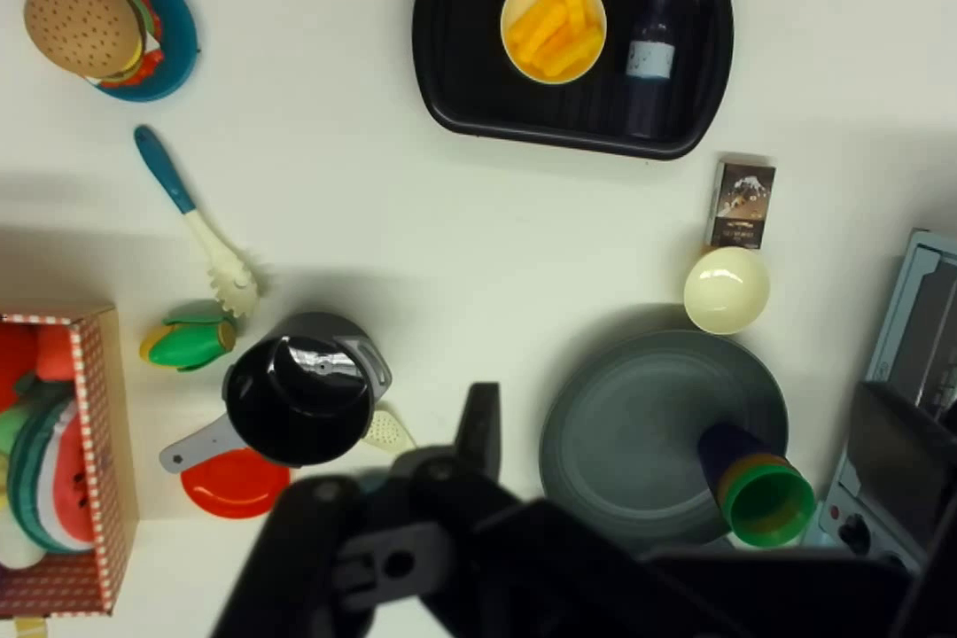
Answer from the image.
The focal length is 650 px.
[request] How much distance separates the camera from the grey plate?
[reply] 655 millimeters.
[request] How much distance separates the camera from the small box?
[reply] 587 millimeters.
[request] How much distance separates the camera from the black pot?
[reply] 599 millimeters.
[request] How much distance separates the camera from the black tray?
[reply] 538 millimeters.
[request] How much distance separates the camera from the white bowl?
[reply] 512 millimeters.
[request] Across, is the small box bigger than 100 millimeters? (yes/no)
[reply] No.
[request] The small box — real length?
[reply] 83 millimeters.
